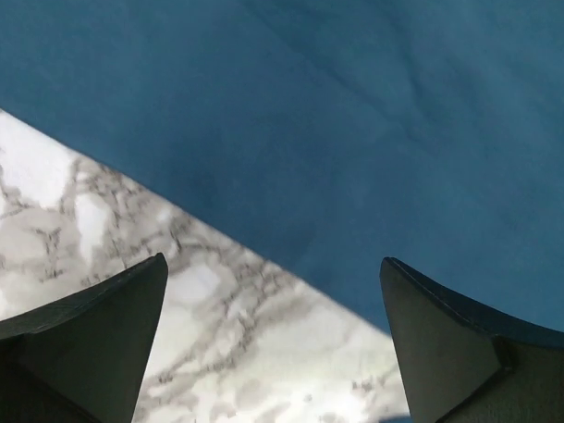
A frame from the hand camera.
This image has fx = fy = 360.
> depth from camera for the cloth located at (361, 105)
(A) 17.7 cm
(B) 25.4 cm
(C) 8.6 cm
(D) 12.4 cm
A
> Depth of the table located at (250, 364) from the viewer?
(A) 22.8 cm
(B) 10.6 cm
A
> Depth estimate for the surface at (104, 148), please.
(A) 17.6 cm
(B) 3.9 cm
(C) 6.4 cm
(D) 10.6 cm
A
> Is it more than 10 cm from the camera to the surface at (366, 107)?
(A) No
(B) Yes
B
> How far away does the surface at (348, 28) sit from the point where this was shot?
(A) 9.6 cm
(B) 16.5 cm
B
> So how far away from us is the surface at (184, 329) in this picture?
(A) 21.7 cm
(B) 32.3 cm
A
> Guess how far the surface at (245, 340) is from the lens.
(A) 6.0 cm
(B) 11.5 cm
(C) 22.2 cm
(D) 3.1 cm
C
